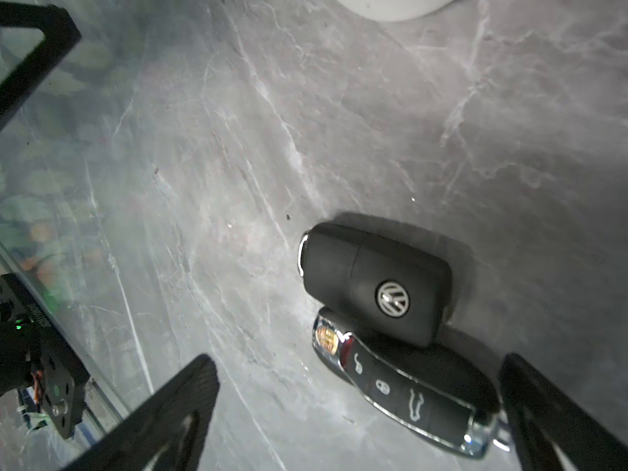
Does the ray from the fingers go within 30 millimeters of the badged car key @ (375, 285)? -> Yep.
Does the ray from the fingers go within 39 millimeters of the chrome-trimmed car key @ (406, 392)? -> Yep.
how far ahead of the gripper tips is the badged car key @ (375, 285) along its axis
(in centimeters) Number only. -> 2.3
